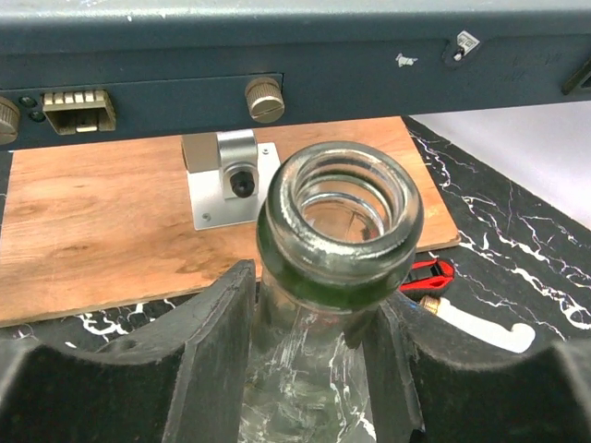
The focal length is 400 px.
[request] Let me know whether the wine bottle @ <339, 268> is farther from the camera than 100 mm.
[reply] no
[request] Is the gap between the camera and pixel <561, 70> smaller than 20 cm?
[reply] yes
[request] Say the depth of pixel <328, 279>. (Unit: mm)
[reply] 74 mm
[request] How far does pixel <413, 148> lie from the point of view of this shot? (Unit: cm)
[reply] 47.8 cm
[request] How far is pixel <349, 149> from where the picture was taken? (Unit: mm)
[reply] 81 mm
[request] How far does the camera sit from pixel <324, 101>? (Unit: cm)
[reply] 12.4 cm
